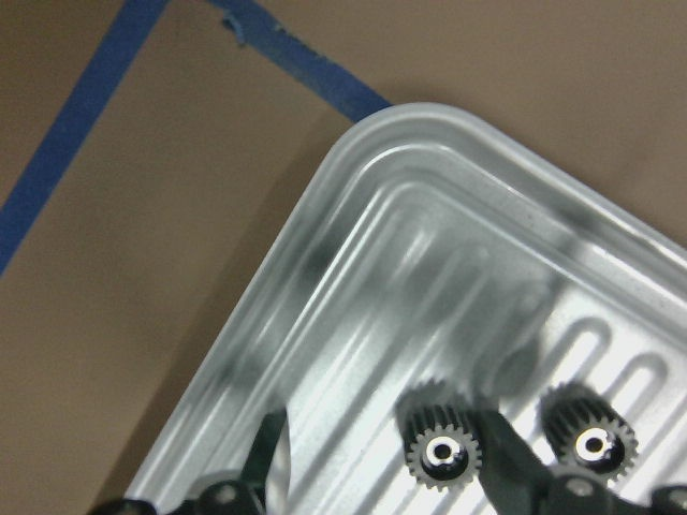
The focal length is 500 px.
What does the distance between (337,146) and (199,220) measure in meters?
0.047

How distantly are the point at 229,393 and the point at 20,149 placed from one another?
9.1 cm

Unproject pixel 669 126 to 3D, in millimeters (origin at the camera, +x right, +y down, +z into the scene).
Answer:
(88, -36, 134)

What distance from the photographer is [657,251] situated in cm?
13.2

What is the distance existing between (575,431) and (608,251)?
50mm

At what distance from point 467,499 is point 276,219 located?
101 millimetres

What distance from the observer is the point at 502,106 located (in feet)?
0.443

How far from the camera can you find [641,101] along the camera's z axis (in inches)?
5.26

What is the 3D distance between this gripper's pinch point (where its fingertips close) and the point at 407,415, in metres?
0.018

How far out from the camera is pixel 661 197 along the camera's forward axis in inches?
5.41

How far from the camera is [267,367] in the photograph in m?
0.146

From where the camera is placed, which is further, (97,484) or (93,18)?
(97,484)

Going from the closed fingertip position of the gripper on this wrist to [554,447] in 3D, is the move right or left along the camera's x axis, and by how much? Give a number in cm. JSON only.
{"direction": "right", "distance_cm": 4.7}

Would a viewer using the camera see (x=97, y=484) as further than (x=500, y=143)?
Yes

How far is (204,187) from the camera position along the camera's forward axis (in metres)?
0.140

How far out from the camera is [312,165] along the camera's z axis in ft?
0.455

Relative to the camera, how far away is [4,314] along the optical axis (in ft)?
0.484

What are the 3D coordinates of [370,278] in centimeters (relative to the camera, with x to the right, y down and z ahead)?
(0.7, 0.6, 14.1)

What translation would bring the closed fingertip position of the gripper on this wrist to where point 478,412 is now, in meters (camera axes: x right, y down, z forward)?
(0.027, -0.012, -0.014)

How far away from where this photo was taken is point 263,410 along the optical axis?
0.487 ft

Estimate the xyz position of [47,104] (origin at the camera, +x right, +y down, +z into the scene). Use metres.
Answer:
(-0.083, -0.043, 0.138)

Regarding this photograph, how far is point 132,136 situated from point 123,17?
0.032 meters

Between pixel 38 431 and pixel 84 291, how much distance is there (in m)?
0.048

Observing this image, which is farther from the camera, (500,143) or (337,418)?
(337,418)
